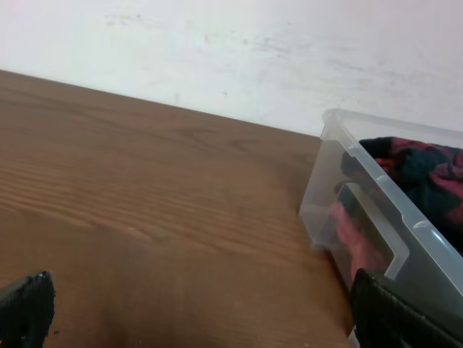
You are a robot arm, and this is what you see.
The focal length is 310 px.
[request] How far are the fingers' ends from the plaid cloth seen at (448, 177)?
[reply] About 9.3 in
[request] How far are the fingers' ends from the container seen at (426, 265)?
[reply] About 7.1 in
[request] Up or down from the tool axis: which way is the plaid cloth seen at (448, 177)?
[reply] Down
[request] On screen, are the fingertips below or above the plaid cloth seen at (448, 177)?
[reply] Below
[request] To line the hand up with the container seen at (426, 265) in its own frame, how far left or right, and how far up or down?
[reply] 5.8 in to the right; 2.6 in down
